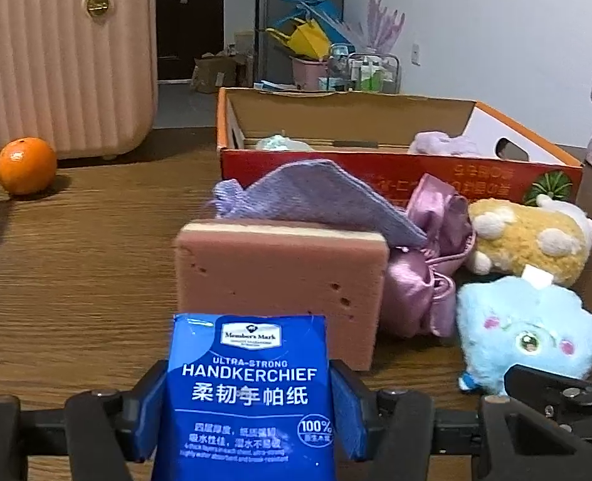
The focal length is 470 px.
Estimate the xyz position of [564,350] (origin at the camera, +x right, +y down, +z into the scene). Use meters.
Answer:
(0.142, 0.056, 0.212)

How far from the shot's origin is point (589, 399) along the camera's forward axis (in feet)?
0.472

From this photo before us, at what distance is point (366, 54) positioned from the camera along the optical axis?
1.968m

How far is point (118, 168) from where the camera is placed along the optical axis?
18.80 inches

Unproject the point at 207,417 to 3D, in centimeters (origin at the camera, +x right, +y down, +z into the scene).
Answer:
(-2.4, 5.0, 12.5)

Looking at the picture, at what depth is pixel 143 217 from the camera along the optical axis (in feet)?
1.259

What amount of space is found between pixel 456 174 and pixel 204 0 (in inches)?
180.21

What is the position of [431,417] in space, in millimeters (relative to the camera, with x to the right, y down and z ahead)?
(29, 37, 91)

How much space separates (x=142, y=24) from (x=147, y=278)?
286 mm

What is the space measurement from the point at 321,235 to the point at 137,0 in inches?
13.78

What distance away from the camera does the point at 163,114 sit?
3373 millimetres

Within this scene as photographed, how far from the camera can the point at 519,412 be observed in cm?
9.0

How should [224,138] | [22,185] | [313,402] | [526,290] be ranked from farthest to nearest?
[22,185] > [224,138] > [526,290] > [313,402]

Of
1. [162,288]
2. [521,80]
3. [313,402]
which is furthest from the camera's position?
[521,80]

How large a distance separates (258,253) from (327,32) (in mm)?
2542

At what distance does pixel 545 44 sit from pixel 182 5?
13.145 feet

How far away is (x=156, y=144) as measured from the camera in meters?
0.547

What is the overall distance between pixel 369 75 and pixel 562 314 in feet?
6.015

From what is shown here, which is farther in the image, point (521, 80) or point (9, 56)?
point (521, 80)

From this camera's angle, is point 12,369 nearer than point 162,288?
Yes

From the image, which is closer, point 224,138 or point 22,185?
point 224,138

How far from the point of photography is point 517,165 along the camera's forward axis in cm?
36.3

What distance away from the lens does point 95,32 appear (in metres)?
0.409
